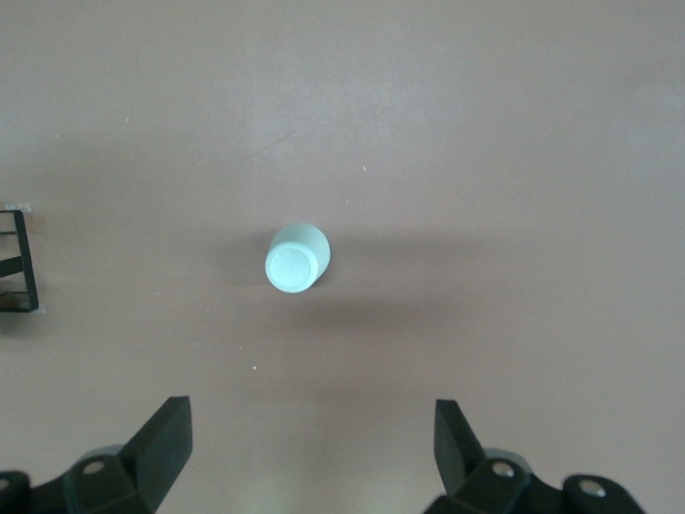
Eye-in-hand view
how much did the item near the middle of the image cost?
Can't tell from a photo
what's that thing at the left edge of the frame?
A black open frame or rack, partly cut off
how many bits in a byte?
Eight
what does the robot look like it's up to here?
Its open gripper may be about to pick something up from the surface, though the photo doesn't confirm the task.
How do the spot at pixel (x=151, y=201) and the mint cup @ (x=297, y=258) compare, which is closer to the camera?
the mint cup @ (x=297, y=258)
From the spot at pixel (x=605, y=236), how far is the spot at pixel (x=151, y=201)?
about 563 millimetres
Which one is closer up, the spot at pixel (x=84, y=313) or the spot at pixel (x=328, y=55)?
the spot at pixel (x=328, y=55)
